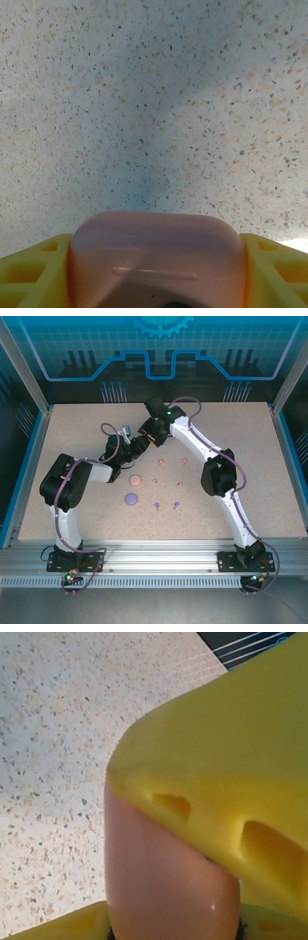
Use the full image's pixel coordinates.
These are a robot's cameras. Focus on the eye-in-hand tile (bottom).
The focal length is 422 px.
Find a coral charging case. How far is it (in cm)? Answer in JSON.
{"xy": [171, 891], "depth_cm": 6.2}
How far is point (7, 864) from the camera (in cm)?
18.6
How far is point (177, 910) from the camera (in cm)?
6.3
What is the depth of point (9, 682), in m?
0.213
